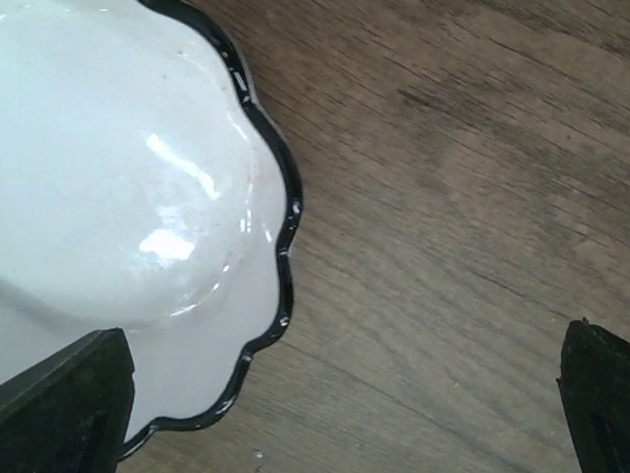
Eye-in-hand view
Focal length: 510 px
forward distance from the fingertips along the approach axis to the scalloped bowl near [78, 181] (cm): 8
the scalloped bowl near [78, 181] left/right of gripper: left
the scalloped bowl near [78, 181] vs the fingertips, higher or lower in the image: higher
